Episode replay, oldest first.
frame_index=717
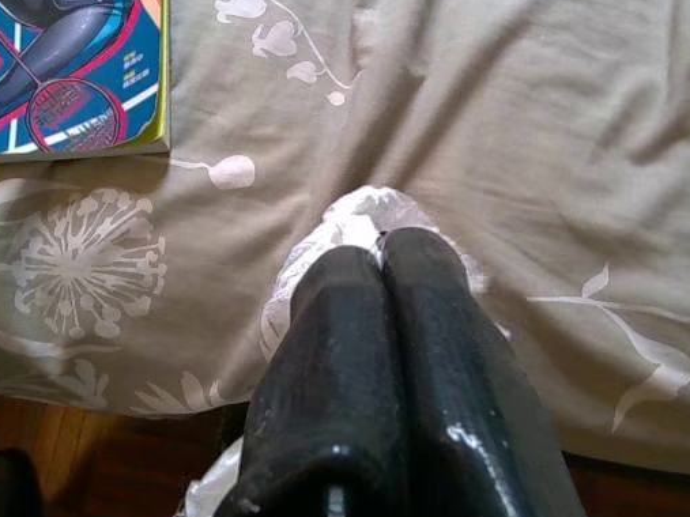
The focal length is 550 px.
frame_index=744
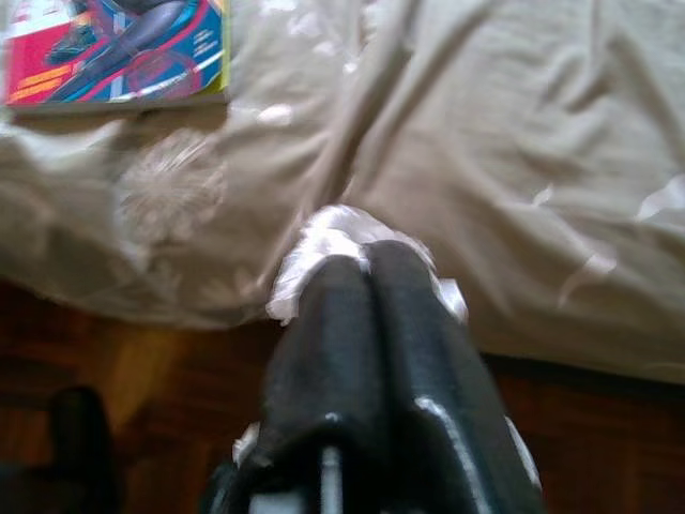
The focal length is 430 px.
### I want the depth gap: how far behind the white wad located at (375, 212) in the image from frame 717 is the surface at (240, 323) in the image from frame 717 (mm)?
164 mm

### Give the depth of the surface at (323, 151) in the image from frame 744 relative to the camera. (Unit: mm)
290 mm

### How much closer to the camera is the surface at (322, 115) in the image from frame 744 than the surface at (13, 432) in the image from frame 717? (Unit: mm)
501 mm

